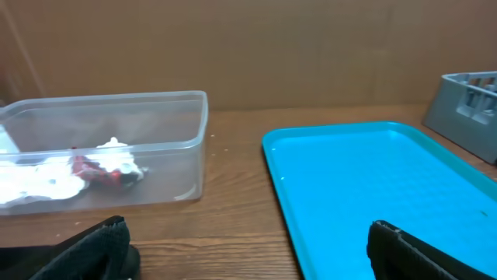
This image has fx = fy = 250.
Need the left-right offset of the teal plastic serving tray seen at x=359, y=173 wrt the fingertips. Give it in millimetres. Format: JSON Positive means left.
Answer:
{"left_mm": -170}
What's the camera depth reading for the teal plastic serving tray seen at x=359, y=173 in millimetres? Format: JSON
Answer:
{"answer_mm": 390}
